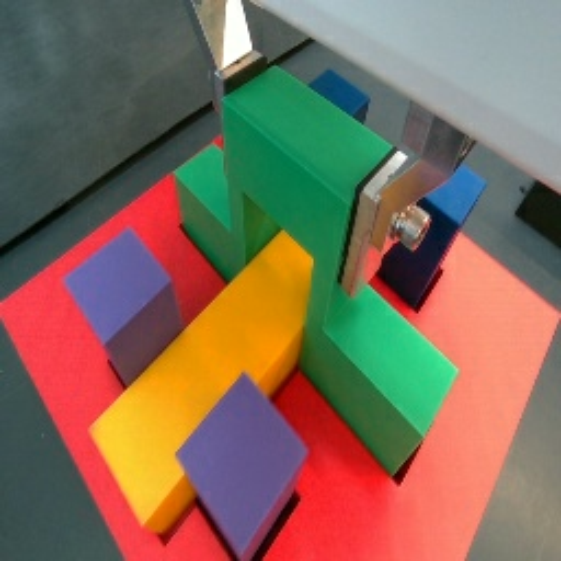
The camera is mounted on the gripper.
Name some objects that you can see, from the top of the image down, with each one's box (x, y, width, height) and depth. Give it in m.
blue block: [309, 70, 61, 53]; 0.194 m
blue block: [377, 167, 109, 144]; 0.187 m
red board: [0, 178, 559, 383]; 0.193 m
purple block: [66, 230, 116, 156]; 0.127 m
yellow block: [90, 232, 221, 301]; 0.154 m
purple block: [178, 375, 129, 186]; 0.102 m

